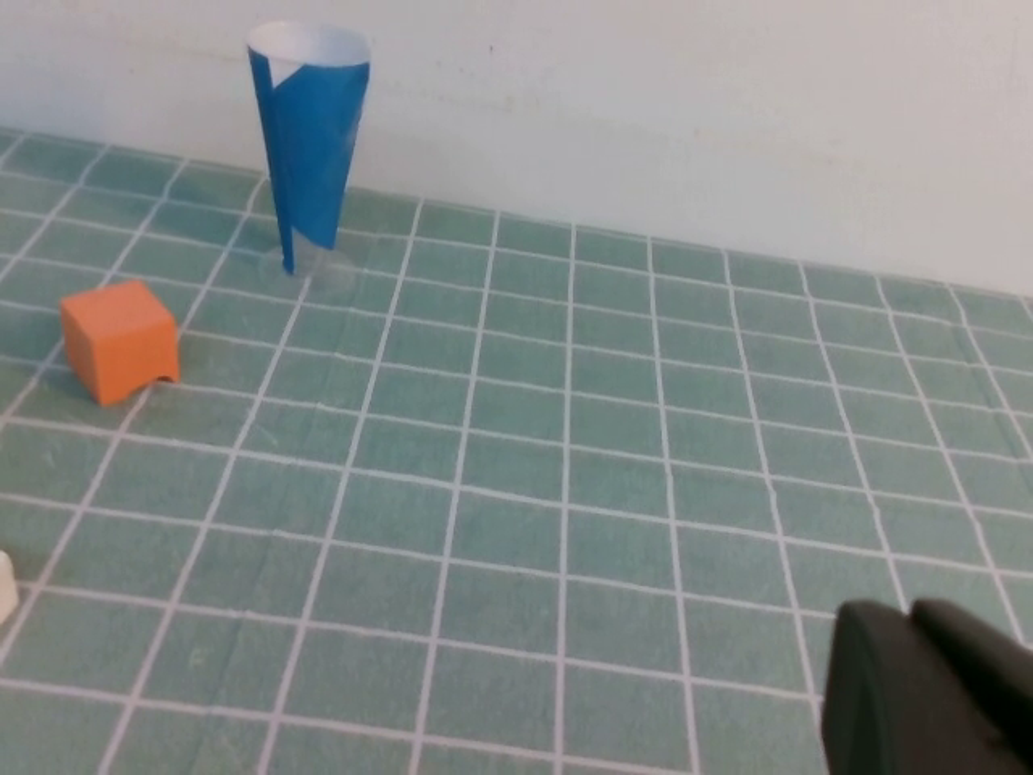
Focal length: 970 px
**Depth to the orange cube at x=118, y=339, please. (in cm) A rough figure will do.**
Estimated at 43 centimetres.

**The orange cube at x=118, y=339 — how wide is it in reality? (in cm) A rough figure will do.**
About 5 centimetres.

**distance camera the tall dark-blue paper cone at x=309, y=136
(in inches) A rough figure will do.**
I'd estimate 19 inches.

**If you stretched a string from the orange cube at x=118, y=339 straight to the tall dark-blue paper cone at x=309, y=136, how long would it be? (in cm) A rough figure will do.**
Approximately 14 centimetres.

